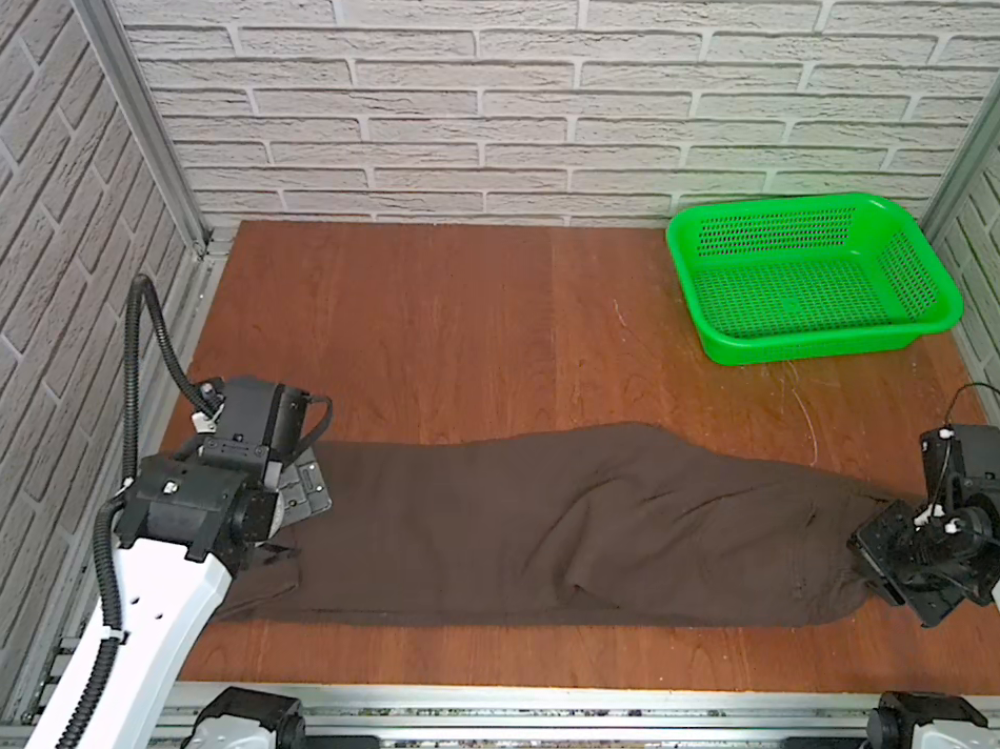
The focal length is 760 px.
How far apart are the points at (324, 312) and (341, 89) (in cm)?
32.3
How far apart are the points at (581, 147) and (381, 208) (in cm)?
34.2
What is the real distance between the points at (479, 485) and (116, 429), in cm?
51.4
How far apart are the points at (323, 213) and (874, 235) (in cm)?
87.9
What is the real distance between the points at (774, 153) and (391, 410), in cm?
69.3
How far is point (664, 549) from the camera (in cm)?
87.5
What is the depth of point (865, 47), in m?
1.041
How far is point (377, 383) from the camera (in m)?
1.076
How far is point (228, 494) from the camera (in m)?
0.502
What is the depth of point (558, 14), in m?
0.992
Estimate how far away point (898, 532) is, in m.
0.714
